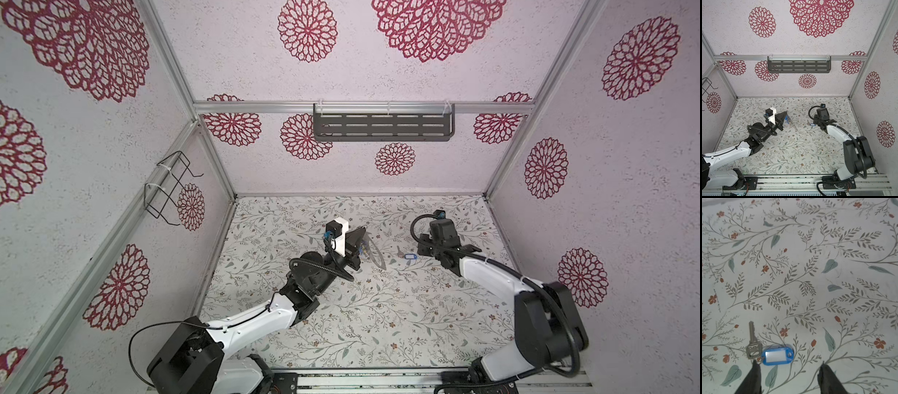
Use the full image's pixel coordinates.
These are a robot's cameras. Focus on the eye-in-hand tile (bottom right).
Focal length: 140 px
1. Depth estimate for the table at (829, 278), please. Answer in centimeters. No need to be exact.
Looks like 23 centimeters.
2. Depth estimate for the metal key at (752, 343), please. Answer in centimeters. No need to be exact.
Looks like 21 centimeters.
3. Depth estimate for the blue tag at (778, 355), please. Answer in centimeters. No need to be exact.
Looks like 20 centimeters.
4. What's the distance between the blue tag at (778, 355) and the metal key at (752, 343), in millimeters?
About 45 millimeters, straight-line.
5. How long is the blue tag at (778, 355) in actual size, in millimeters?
47 millimeters.
